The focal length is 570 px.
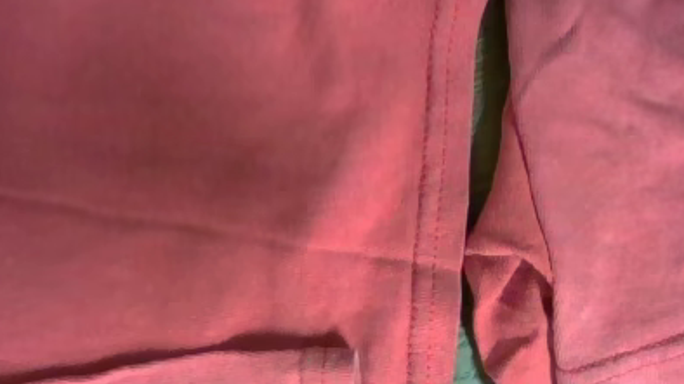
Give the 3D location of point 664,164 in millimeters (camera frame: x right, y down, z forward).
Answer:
(99, -8, 170)

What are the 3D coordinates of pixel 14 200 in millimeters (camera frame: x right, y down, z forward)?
(-92, 3, 161)

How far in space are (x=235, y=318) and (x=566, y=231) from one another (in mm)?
101

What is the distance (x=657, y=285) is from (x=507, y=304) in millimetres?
48

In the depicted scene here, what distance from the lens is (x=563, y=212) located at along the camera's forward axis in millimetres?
163

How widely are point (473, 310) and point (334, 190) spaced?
56 millimetres

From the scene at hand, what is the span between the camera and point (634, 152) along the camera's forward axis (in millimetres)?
168

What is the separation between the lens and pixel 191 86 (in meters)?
0.165

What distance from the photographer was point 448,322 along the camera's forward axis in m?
0.168

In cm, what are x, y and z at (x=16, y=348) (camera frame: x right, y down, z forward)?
(-9.3, 4.5, 16.0)

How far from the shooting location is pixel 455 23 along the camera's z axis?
16.5cm

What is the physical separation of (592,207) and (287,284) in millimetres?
94

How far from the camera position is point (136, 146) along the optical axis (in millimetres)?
164

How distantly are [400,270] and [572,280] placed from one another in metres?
0.051

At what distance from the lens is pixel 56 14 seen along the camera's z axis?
6.42 inches

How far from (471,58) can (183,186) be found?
0.305 ft

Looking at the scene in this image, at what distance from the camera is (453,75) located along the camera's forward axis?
0.169m

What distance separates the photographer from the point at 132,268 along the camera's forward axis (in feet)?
0.536
